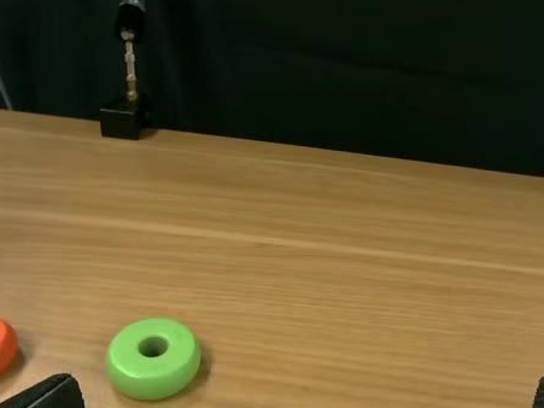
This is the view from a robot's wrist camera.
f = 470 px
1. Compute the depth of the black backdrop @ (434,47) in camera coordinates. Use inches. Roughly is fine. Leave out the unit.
25
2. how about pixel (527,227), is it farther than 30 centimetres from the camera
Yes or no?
yes
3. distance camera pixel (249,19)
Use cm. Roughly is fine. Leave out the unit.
65
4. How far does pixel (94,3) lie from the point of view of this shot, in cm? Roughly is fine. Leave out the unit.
65
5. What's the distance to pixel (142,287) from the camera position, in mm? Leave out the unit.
350
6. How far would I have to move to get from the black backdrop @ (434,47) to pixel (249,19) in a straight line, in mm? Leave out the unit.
256
